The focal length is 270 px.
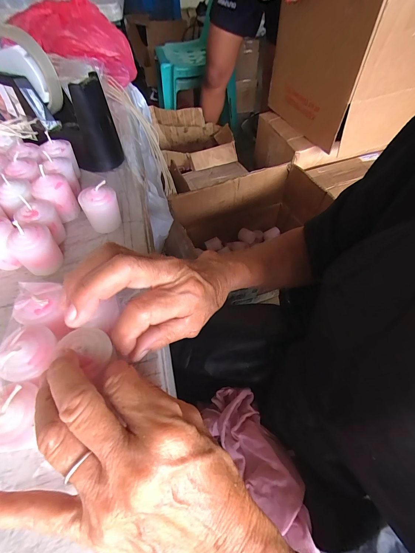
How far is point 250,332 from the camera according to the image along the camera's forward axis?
418 mm

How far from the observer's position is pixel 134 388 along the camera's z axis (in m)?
0.15

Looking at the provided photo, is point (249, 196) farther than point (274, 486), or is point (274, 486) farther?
point (249, 196)

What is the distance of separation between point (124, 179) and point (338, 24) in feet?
2.53

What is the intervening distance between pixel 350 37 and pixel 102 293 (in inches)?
38.29

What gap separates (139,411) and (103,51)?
2.014 ft

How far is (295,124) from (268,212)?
41.6 cm

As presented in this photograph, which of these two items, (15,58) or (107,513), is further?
(15,58)

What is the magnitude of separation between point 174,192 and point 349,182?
2.135ft

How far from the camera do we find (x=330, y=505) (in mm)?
281

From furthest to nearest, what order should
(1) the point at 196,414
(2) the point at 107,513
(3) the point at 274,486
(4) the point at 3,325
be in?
1. (3) the point at 274,486
2. (4) the point at 3,325
3. (1) the point at 196,414
4. (2) the point at 107,513

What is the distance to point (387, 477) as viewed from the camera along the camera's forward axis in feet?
0.55

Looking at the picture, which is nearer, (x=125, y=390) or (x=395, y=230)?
(x=125, y=390)

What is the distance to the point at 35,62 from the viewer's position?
317 millimetres

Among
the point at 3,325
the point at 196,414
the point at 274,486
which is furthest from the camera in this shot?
the point at 274,486

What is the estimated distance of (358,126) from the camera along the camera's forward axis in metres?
0.85

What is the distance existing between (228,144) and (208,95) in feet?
0.73

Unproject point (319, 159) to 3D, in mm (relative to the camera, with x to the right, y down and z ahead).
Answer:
(400, -416, 973)

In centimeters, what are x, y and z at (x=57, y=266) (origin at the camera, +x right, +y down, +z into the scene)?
(-15.1, -1.0, 27.4)

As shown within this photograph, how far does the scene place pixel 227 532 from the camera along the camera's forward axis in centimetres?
13.9

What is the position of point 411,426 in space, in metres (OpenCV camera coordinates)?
(0.103, 0.076, 0.138)

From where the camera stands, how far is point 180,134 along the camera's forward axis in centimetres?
130.4

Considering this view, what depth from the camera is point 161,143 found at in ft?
4.55
